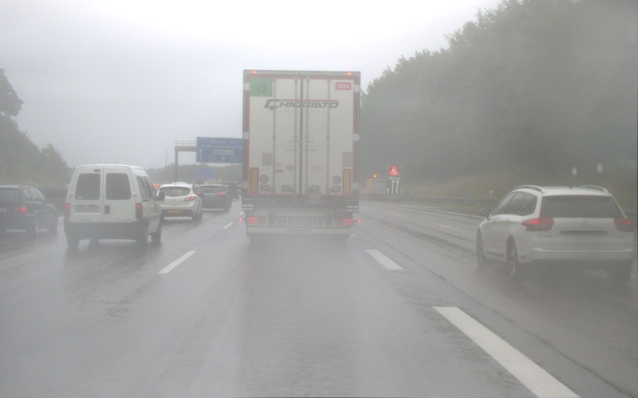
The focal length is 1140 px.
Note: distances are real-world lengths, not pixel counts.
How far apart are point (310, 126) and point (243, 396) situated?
6013 mm

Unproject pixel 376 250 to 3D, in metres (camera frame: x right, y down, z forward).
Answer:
(1.31, 1.21, 24.90)

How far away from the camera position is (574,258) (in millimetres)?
15801

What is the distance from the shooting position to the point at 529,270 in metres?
16.2

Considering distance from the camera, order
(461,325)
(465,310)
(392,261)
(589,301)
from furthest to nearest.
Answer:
(392,261) → (589,301) → (465,310) → (461,325)

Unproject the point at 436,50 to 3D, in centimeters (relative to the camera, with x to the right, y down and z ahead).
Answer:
(259, -311, 2463)

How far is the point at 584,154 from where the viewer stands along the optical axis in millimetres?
75566

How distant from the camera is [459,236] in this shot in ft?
81.4

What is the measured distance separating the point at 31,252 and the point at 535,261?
56.4 feet

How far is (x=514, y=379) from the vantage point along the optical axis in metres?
8.93

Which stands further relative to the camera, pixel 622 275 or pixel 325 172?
pixel 325 172

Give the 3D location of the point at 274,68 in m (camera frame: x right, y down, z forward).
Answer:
(-0.92, -2.74, 24.83)

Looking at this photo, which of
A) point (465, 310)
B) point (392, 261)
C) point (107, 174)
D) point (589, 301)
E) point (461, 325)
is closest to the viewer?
point (461, 325)

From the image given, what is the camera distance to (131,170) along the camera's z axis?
24910mm

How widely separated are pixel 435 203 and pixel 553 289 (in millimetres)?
9026

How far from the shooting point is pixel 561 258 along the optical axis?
15.8 metres

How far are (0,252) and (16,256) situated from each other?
413mm

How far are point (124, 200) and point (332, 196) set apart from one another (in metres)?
4.54

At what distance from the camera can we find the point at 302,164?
81.8ft

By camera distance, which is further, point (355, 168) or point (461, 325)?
point (355, 168)

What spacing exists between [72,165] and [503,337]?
15474 mm

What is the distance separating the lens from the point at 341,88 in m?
24.9

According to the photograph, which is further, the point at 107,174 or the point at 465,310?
the point at 107,174
